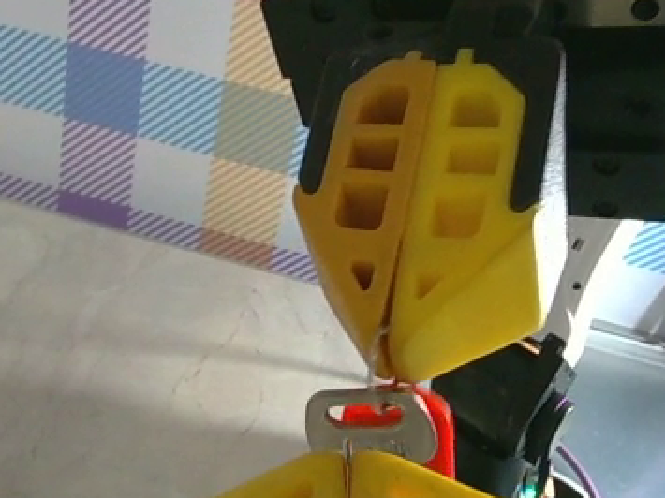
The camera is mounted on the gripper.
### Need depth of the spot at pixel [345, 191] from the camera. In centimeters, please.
Around 15.0 centimeters.

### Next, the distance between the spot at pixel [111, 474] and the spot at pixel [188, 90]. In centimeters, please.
Around 43.2 centimeters.

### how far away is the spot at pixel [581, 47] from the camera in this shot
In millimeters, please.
Around 171 millimeters.

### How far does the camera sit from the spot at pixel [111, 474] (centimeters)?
Around 50.0 centimeters.

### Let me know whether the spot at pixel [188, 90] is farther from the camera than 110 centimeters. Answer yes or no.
No.

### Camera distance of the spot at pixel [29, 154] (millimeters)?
Around 854 millimeters.

